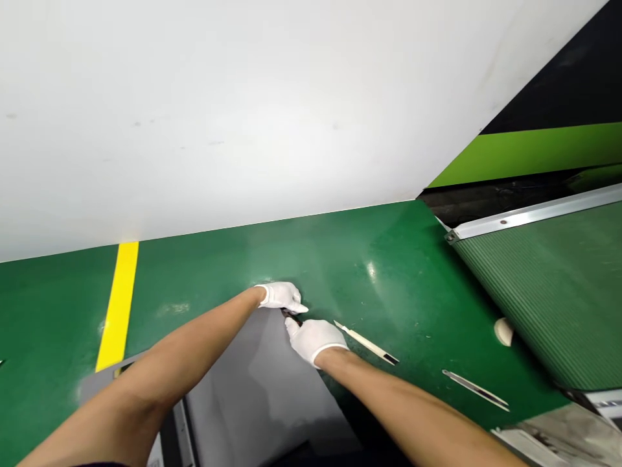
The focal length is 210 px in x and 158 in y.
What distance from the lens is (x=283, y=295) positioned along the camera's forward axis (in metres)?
0.447

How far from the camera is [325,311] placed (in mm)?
509

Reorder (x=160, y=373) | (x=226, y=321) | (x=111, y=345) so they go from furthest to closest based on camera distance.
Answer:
(x=111, y=345)
(x=226, y=321)
(x=160, y=373)

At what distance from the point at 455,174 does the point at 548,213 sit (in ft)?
1.682

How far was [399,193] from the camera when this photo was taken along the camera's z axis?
2.175 ft

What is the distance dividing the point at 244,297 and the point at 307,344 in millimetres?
159

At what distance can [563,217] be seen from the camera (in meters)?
0.482

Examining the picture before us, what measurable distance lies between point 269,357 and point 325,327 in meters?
0.141

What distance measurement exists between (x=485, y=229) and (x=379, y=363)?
0.494m

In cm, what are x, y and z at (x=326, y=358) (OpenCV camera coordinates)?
(2.5, 27.2, 33.5)

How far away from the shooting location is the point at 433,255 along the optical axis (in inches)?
24.32

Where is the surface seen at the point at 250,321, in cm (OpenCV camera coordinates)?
(-13.3, 26.2, 46.2)

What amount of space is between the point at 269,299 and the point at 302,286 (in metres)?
0.151

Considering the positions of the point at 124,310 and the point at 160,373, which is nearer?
the point at 160,373

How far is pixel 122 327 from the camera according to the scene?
0.504 m

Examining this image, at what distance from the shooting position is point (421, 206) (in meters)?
0.714

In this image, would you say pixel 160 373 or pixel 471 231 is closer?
pixel 160 373

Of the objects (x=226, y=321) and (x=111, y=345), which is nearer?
(x=226, y=321)

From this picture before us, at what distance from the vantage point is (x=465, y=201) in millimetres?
1731

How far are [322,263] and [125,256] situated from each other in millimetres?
559

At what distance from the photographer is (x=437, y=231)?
26.48 inches

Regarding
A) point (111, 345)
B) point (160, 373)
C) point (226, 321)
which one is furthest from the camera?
point (111, 345)

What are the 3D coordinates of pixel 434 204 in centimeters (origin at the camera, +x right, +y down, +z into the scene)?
(98.7, -30.8, 160.9)
